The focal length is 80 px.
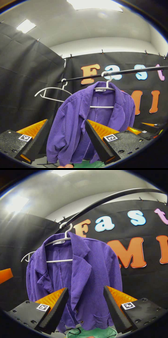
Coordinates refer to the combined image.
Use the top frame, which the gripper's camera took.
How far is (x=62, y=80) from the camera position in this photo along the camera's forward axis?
53.7 centimetres

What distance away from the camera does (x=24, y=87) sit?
57.9 cm

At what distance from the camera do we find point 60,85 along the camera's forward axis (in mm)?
556

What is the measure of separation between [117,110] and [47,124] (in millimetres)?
291

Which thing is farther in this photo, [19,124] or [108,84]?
[19,124]

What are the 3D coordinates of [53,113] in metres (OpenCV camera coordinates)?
(-0.392, 0.461, 0.860)

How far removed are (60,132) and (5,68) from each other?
29.86 inches

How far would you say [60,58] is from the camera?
46.20 inches

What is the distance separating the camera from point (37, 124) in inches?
3.82

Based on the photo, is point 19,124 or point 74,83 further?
point 74,83

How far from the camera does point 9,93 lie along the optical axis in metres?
0.420

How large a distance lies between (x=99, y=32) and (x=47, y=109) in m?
2.650

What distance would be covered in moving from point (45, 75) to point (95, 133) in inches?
36.91

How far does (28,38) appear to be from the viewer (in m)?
0.608

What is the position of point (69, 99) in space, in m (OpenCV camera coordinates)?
(-0.057, 0.074, 0.296)

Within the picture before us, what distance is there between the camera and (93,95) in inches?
13.23

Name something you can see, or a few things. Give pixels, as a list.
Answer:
- white ceiling (87, 25)

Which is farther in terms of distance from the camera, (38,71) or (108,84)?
(38,71)
